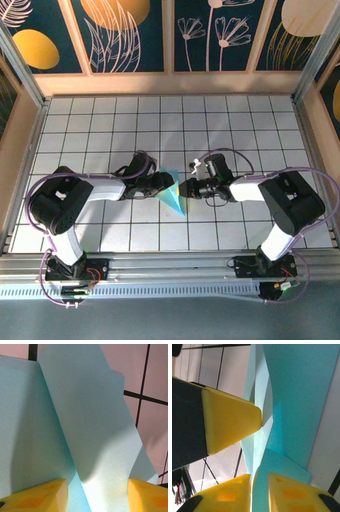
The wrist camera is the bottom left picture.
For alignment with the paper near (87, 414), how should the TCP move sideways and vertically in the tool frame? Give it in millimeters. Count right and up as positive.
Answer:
(-5, +46)
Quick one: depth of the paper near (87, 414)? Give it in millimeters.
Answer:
73
